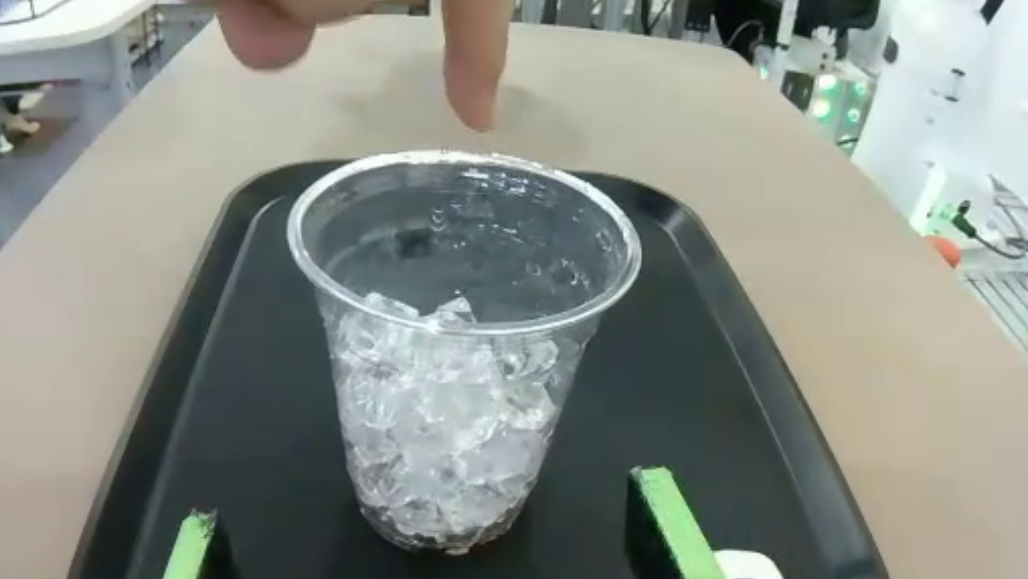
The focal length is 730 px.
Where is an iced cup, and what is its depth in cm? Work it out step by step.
Pixel: (464, 272)
Endpoints: (440, 152), (529, 492)
Span in pixels = sqrt((529 - 440)^2 + (492 - 152)^2) = 351 px
Real span: about 11.2 cm
Depth = focal length * real span / span in pixels = 730 * 11.2 / 351 = 23.3 cm
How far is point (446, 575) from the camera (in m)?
0.229
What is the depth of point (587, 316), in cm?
17.2
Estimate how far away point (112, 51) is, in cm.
84.4
